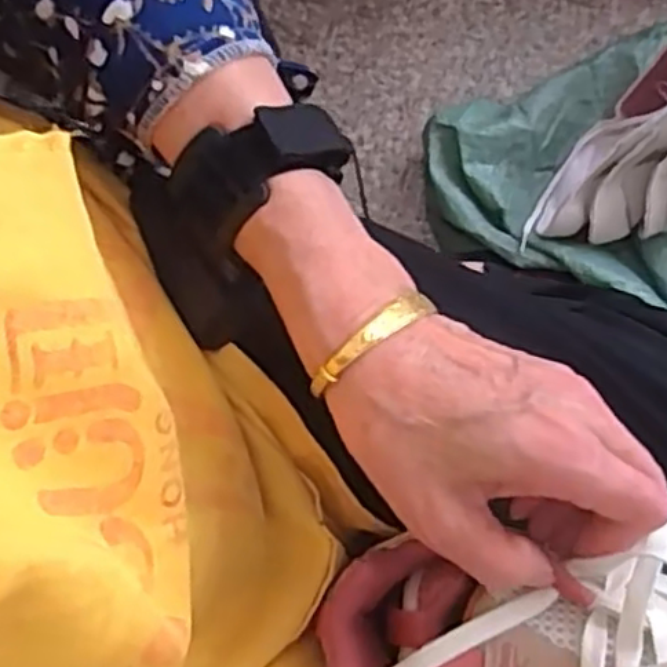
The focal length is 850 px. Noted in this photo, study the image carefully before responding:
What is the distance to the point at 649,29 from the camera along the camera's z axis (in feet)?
2.777

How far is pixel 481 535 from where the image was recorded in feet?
0.964

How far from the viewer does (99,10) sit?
0.313 meters

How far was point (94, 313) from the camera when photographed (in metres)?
0.269

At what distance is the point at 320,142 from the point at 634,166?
0.496m

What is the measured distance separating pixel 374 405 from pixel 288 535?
9.7 centimetres

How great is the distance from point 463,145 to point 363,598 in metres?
0.517

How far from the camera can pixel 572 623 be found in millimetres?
319

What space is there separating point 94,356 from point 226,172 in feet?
0.265

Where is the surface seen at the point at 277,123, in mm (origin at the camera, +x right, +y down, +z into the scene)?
(-18, -73, 305)

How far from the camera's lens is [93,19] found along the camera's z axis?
315 millimetres

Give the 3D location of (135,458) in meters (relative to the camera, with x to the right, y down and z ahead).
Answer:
(-0.061, 0.040, 0.279)

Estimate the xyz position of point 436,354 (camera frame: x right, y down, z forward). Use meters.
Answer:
(0.037, 0.008, 0.295)

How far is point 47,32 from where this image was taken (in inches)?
13.02

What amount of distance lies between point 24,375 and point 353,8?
74.6 centimetres

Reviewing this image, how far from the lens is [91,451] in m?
0.269

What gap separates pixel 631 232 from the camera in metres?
0.765
